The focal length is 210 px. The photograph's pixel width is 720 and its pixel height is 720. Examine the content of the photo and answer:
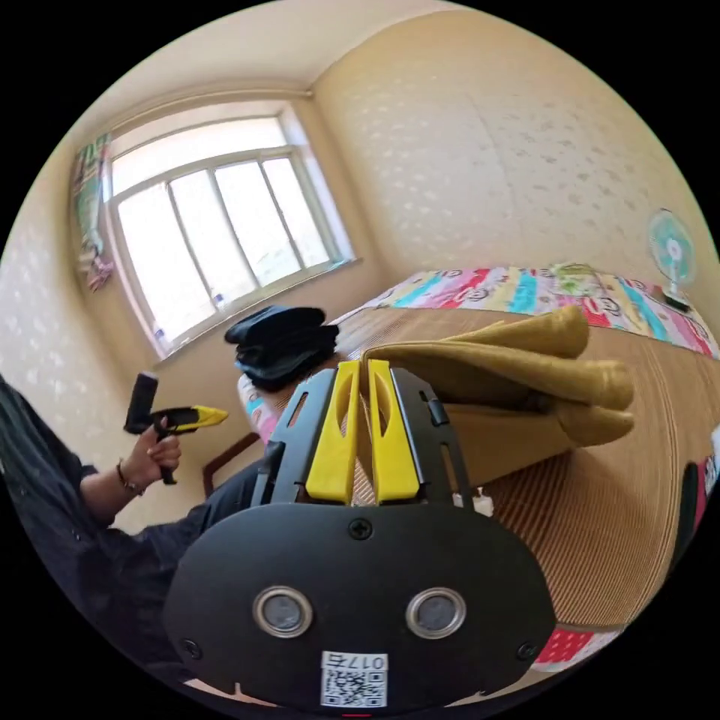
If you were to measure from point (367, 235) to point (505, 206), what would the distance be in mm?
1480

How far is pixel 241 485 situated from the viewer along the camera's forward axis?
49.1cm

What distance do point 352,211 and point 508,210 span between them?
1588mm

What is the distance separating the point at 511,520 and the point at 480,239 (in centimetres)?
190.4

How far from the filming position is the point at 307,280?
190.6 centimetres

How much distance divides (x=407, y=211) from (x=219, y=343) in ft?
6.964

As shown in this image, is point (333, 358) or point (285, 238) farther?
point (285, 238)

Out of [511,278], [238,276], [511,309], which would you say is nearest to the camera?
[511,309]

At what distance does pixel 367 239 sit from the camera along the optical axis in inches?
84.07

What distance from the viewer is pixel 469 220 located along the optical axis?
52.96 inches

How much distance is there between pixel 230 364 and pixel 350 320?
115.3cm

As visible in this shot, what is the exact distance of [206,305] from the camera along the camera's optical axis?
1.545 m

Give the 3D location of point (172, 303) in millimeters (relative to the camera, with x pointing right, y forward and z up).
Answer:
(-1593, 1362, 554)

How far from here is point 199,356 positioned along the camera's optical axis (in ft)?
4.929

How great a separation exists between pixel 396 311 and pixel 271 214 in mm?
1697

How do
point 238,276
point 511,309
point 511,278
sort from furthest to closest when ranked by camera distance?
1. point 238,276
2. point 511,278
3. point 511,309

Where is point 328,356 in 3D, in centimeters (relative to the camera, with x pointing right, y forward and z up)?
(-13.1, 100.4, 5.1)

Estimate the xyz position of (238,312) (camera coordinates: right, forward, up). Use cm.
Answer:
(-102.6, 162.4, 47.5)

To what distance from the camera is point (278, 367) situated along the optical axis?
2.717ft

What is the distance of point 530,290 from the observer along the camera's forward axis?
0.911 m

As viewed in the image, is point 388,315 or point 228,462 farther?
point 228,462

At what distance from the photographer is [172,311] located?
4.512ft

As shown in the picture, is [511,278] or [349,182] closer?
[511,278]
